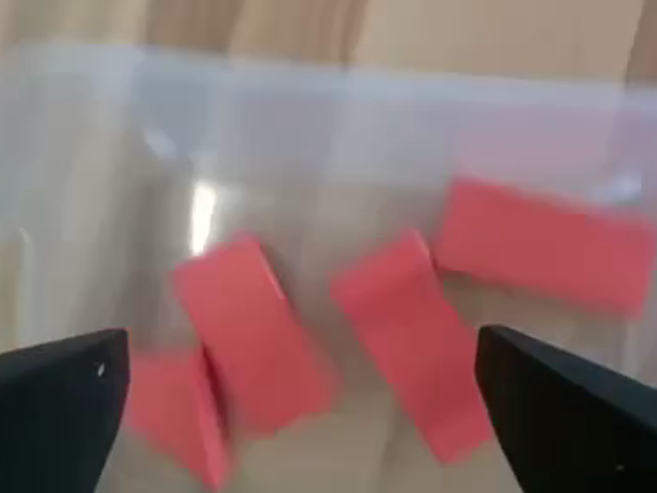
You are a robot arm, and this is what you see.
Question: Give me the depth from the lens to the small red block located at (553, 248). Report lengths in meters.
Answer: 0.165m.

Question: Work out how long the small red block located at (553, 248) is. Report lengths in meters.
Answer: 0.059m.

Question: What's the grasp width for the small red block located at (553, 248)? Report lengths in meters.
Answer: 0.027m.

